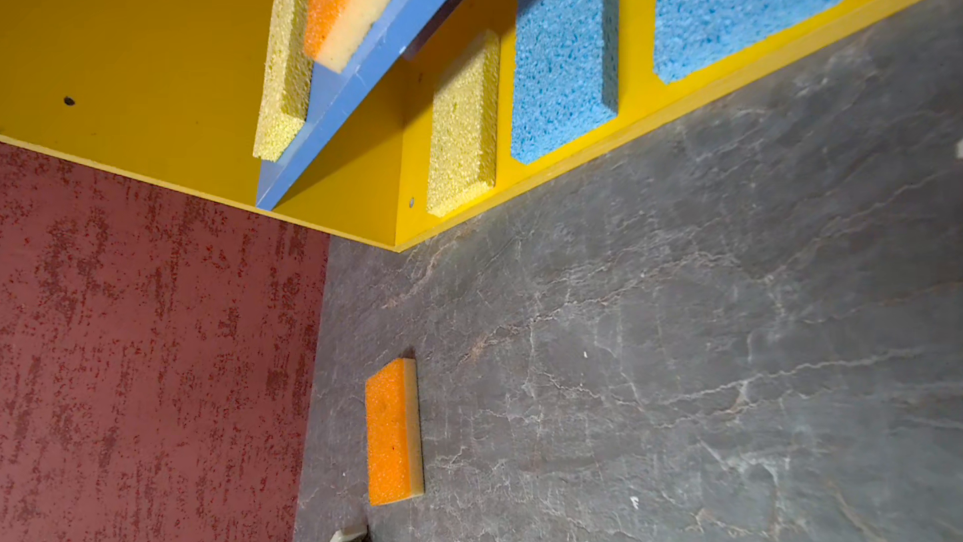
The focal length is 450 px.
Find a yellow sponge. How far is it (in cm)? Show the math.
Position in the image: (465, 103)
Edge pixels: (460, 206), (468, 47)
Span in pixels = sqrt((468 - 460)^2 + (206 - 47)^2) = 159 px
Actual span: about 12.3 cm
Depth = focal length * actual span / span in pixels = 450 * 12.3 / 159 = 34.8 cm
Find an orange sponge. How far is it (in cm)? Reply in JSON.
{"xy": [393, 387], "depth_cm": 41.7}
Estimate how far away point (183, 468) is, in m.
0.61
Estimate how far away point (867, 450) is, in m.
0.16
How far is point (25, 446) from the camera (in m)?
0.52
